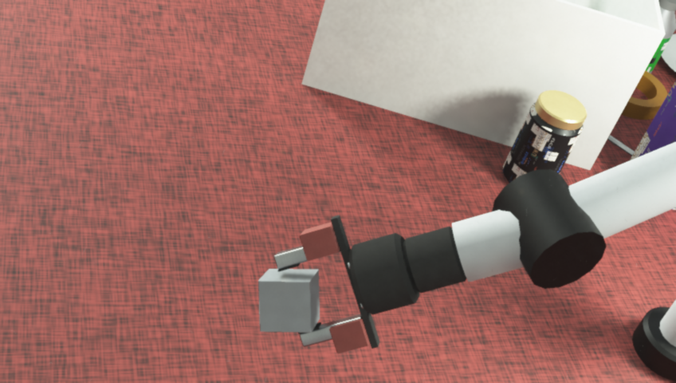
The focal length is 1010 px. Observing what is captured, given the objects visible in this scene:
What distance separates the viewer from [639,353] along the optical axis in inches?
43.31

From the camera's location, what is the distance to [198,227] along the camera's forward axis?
108.4 centimetres

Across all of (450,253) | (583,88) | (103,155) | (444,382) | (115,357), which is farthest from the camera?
(583,88)

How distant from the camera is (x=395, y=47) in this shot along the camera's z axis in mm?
1270

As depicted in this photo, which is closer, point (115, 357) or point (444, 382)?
point (115, 357)

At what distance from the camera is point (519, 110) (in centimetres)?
130.2

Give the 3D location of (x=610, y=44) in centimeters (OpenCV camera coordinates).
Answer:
(33.0, -17.8, 122.3)

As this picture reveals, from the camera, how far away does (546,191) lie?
2.526ft

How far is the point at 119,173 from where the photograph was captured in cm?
111.5

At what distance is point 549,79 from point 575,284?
26.6 centimetres

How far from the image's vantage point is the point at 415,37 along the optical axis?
1256mm

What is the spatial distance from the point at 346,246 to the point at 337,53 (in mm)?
530

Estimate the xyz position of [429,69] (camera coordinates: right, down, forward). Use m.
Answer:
(0.116, -0.154, 1.283)

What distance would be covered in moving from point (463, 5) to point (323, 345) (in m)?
0.463

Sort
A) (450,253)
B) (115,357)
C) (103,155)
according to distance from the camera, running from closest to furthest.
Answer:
(450,253)
(115,357)
(103,155)

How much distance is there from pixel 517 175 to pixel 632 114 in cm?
30.4

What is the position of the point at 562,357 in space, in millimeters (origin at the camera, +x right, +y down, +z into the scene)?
(239, 177, 1077)

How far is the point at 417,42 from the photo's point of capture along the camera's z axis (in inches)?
49.64

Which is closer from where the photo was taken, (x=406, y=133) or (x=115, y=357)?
(x=115, y=357)

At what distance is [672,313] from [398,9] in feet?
1.573

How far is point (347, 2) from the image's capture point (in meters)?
1.239

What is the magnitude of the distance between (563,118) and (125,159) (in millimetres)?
511
